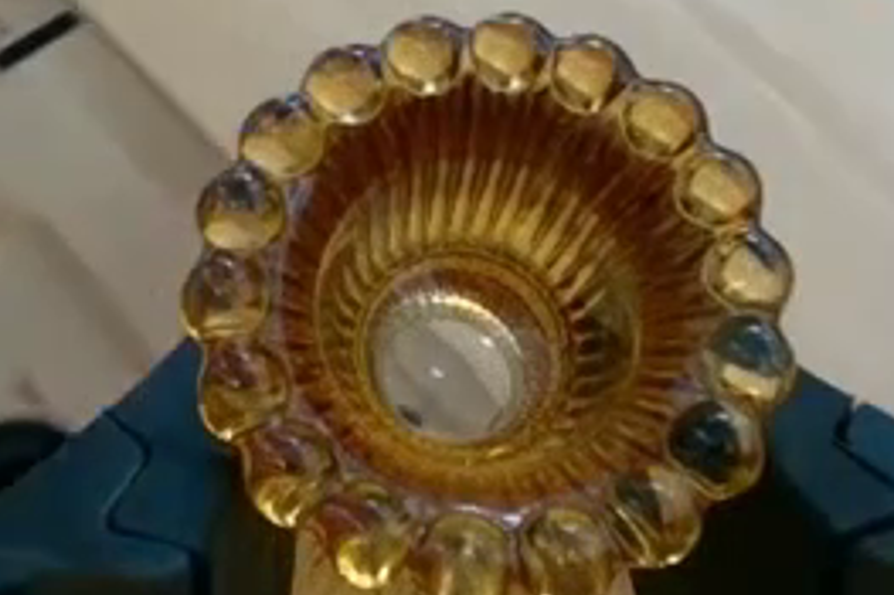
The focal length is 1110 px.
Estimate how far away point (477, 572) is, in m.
0.072
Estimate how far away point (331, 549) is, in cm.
7.4
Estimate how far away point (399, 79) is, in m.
0.082
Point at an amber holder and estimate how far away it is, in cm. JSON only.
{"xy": [484, 300], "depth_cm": 9.4}
